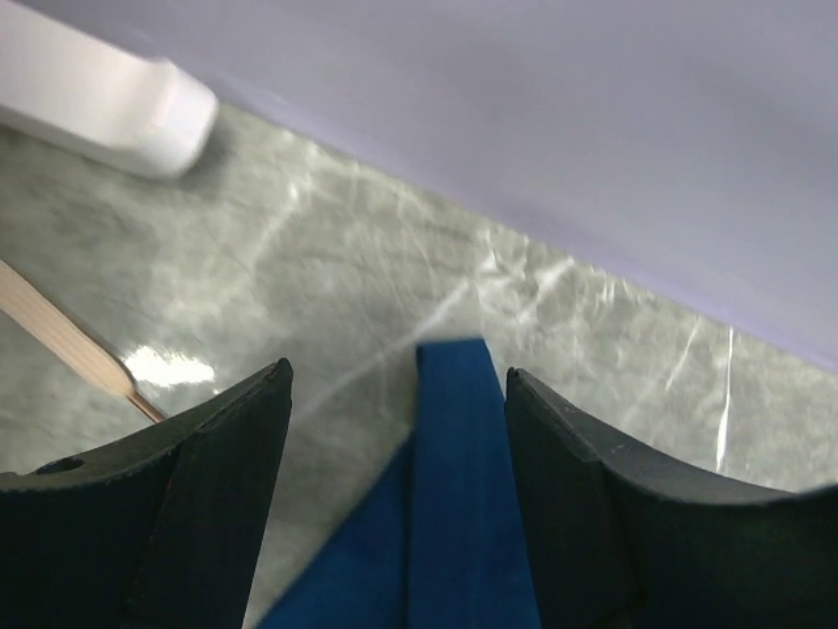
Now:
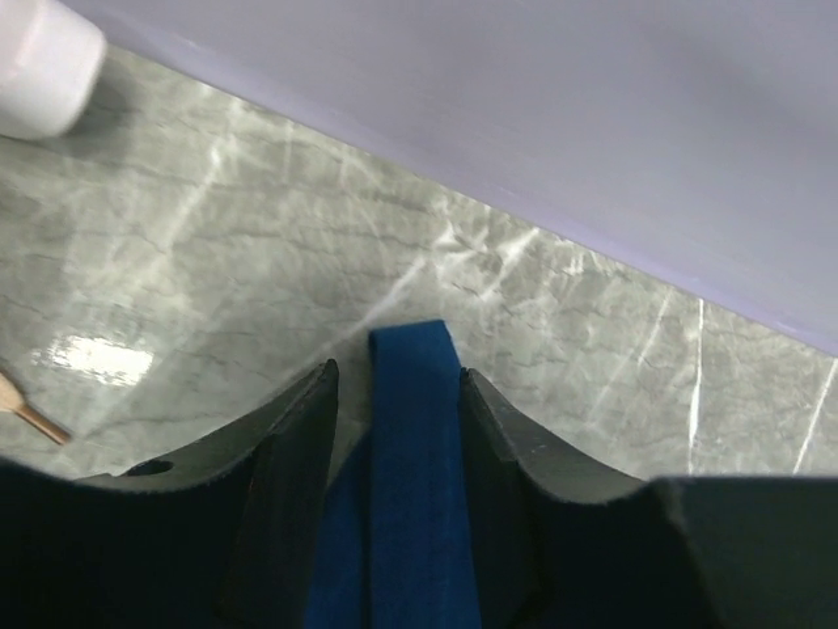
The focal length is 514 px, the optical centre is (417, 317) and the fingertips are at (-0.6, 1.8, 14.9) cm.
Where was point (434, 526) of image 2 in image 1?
[468, 522]
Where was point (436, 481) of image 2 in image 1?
[472, 482]
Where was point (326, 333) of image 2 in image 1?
[379, 344]
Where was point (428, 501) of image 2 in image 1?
[464, 499]
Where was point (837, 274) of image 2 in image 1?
out of view
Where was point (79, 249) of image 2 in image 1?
[182, 266]
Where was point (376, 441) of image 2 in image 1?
[419, 442]
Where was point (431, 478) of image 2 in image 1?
[468, 479]
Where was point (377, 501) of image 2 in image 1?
[419, 495]
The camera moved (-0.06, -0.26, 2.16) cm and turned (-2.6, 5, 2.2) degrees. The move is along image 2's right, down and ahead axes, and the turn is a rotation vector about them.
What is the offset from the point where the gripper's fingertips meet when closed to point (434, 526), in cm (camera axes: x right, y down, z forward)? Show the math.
Match in image 1: (468, 522)
Lens distortion: small
With the camera's turn undone = (468, 522) rotated by (2.6, -5, -2.2) degrees = (430, 493)
Shift in y = 493 - 526 = -33 px
Pixels from centre = 493 - 317 = 176 px
Depth = (focal length · move down - pixels from centre · move ahead) / shift = (514 · (-0.26) - 176 · 2.16) / (-33) = (-133.64 - 380.16) / (-33) = -513.8 / (-33) = 15.6 cm
Right of the camera = (x - centre x) · depth / focal length = (434 - 417) · 15.6 / 514 = 0.5 cm
Down from the camera = (y - centre y) · depth / focal length = (526 - 317) · 15.6 / 514 = 6.3 cm
From the fingertips = (right, down, depth) - fingertips = (0.5, 6.3, 15.6) - (-0.6, 1.8, 14.9) = (1.1, 4.5, 0.7) cm
Between the fingers? no
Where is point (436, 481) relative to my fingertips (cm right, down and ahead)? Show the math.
Match in image 1: (472, 482)
Lens distortion: small
With the camera's turn undone = (472, 482) rotated by (2.6, -5, -2.2) degrees = (432, 454)
Shift in y = 454 - 481 = -27 px
Pixels from centre = 454 - 317 = 137 px
Depth = (focal length · move down - pixels from centre · move ahead) / shift = (514 · (-0.26) - 137 · 2.16) / (-27) = (-133.64 - 295.92) / (-27) = -429.56 / (-27) = 15.9 cm
Right of the camera = (x - centre x) · depth / focal length = (436 - 417) · 15.9 / 514 = 0.6 cm
Down from the camera = (y - centre y) · depth / focal length = (481 - 317) · 15.9 / 514 = 5.1 cm
From the fingertips = (right, down, depth) - fingertips = (0.6, 5.1, 15.9) - (-0.6, 1.8, 14.9) = (1.2, 3.3, 1.0) cm
Between the fingers? no
